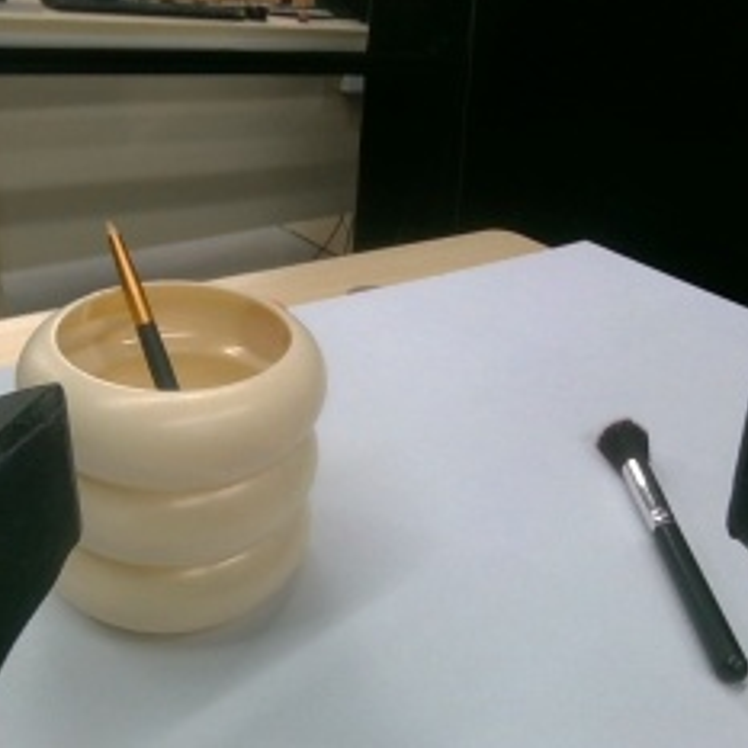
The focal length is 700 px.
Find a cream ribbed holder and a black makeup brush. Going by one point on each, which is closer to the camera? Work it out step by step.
Cream ribbed holder: at (174, 451), depth ≈ 20.2 cm
Black makeup brush: at (669, 547), depth ≈ 30.2 cm
Comparison: 20.2 < 30.2
Answer: cream ribbed holder
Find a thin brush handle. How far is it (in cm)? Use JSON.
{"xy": [139, 309], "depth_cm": 25.4}
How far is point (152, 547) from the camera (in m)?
0.220
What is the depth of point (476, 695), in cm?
23.9
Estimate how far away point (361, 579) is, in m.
0.279
